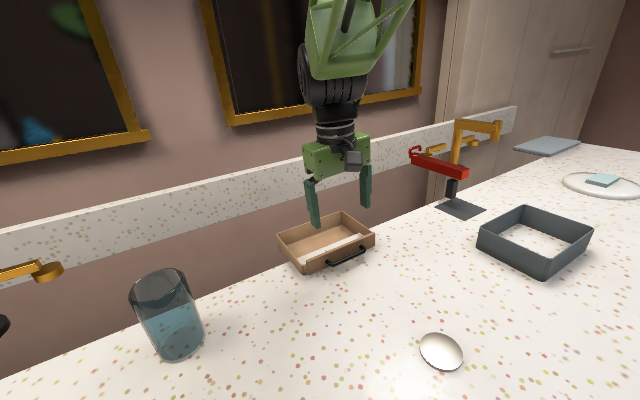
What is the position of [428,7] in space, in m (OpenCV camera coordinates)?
(0.482, -0.855, 1.224)

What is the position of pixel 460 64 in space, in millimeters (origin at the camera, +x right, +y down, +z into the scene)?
(587, -566, 1152)

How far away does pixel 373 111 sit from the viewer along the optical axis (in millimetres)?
1279

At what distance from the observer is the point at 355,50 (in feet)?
1.030

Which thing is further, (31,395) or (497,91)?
(497,91)

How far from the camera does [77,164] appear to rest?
0.814 meters

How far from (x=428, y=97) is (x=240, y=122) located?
988mm

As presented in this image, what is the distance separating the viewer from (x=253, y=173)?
2.677 feet

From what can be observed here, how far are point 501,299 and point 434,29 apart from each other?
50.01 inches

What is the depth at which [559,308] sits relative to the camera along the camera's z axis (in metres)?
0.468

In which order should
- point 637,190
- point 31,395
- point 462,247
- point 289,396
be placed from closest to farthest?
point 289,396, point 31,395, point 462,247, point 637,190

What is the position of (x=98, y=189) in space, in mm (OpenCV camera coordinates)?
(-693, -33, 862)

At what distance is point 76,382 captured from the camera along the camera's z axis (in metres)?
0.416

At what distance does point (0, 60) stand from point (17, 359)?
3.074 ft

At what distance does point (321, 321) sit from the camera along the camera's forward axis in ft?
1.577

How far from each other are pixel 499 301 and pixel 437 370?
7.53 inches

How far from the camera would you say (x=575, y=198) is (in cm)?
78.9

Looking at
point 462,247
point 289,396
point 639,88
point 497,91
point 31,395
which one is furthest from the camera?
point 639,88

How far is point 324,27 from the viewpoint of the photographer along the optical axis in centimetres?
31.1

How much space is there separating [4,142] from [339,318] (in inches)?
37.20

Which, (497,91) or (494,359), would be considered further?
(497,91)

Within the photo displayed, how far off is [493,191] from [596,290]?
0.417 m
